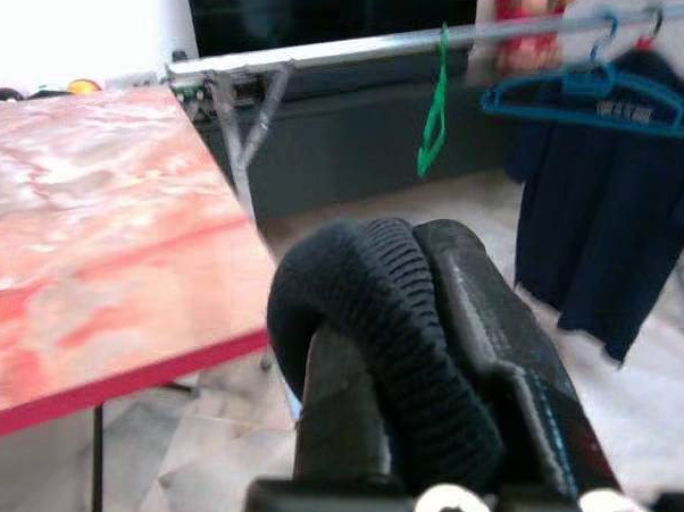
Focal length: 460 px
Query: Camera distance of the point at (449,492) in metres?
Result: 0.06 m
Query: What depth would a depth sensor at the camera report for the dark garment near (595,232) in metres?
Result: 0.93 m
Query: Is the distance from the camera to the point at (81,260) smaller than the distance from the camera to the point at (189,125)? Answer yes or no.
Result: Yes
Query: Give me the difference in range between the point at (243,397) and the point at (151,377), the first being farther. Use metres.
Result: 0.95 m
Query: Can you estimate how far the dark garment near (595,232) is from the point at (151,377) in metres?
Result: 0.94 m
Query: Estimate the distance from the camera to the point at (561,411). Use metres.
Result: 0.07 m
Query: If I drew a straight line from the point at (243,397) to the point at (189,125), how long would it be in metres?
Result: 0.78 m
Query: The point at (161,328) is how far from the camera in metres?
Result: 0.26 m
